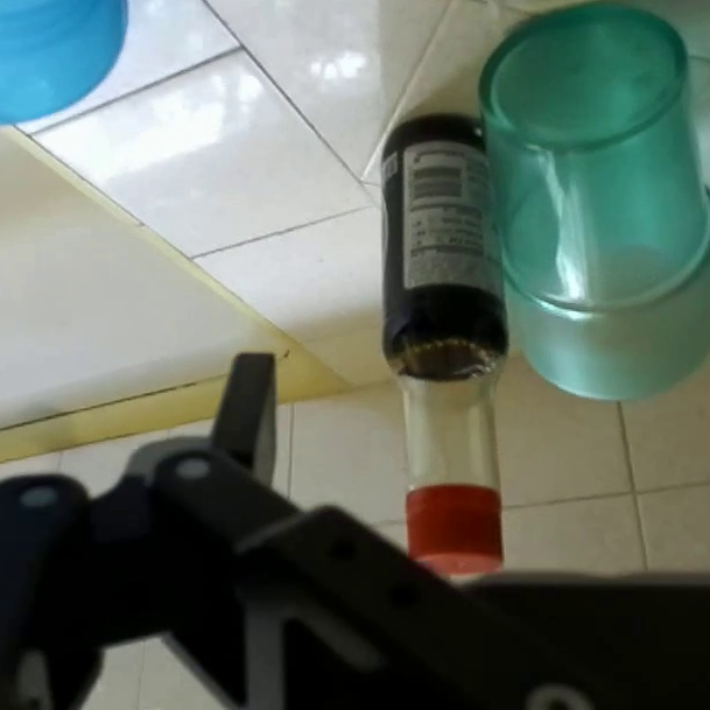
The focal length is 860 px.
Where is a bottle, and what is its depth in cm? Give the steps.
Position in the image: (444, 338)
Endpoints: (382, 344), (507, 344)
Size in the image = 507 - 382 = 125 px
Actual size ≈ 4.3 cm
Depth = focal length * actual size / size in the image = 860 * 4.3 / 125 = 29.6 cm
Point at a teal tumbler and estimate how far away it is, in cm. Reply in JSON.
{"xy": [605, 210], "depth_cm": 28.5}
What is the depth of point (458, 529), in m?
0.277
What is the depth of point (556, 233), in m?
0.298
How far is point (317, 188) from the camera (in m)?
0.377
